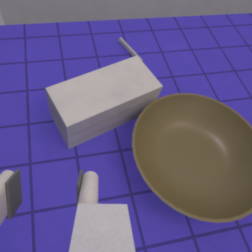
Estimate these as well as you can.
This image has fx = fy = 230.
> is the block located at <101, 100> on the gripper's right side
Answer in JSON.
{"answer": true}
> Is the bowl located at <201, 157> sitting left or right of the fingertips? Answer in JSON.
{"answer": "right"}
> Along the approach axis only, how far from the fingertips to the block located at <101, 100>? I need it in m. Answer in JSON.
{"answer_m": 0.136}
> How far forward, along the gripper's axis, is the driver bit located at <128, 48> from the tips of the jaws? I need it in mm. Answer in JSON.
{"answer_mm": 265}
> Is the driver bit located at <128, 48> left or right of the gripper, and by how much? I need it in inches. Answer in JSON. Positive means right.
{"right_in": 2.6}
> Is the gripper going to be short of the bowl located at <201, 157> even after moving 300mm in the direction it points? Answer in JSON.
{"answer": false}
